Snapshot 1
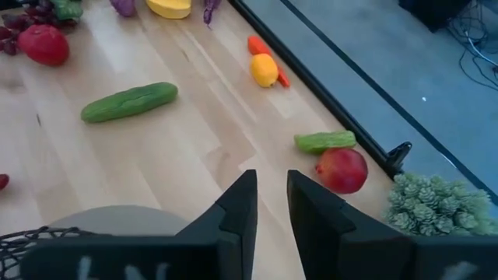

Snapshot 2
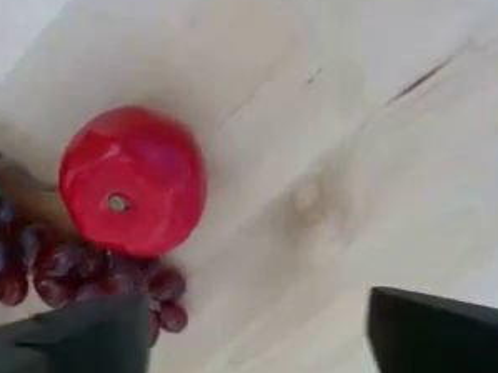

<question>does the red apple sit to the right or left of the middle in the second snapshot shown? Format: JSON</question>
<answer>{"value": "left"}</answer>
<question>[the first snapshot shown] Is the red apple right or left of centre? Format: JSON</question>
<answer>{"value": "right"}</answer>
